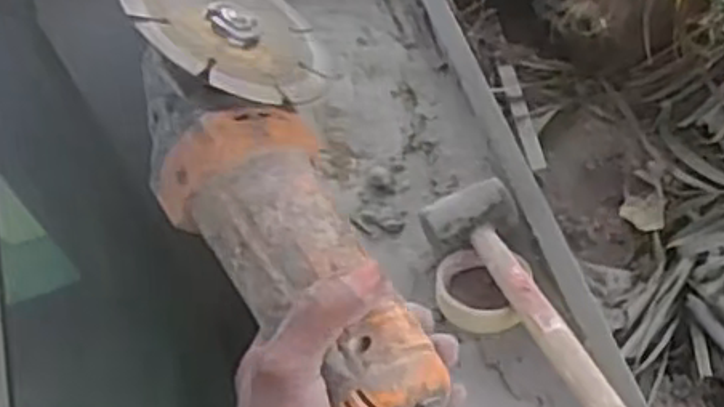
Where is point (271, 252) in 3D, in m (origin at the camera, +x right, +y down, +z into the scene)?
(-0.041, 0.024, 0.456)

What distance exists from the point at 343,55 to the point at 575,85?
259 millimetres

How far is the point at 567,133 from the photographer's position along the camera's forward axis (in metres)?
1.03

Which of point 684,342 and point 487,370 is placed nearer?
point 487,370

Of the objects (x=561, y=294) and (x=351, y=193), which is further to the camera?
(x=351, y=193)

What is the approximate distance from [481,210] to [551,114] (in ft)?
0.82

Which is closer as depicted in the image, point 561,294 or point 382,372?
point 382,372

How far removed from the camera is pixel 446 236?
82.1 centimetres

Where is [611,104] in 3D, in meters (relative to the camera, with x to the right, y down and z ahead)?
(0.279, -0.112, 1.037)

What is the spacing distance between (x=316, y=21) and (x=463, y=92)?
213mm

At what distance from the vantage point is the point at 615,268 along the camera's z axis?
0.95m

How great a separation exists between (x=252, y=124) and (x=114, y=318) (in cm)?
65.8

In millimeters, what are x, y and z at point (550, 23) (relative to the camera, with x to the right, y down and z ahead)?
(213, -202, 1059)

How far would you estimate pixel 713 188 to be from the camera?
0.97 metres

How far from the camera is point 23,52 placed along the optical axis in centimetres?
108.9

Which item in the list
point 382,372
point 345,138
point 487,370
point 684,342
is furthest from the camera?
point 345,138

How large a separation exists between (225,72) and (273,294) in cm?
10.7

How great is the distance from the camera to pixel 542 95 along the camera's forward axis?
3.492ft

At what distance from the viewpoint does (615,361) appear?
0.73m

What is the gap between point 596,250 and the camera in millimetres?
963

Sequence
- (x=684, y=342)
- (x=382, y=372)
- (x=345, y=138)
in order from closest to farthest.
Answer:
(x=382, y=372) → (x=684, y=342) → (x=345, y=138)

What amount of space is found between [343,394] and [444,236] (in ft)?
1.35

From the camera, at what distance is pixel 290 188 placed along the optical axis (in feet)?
1.53
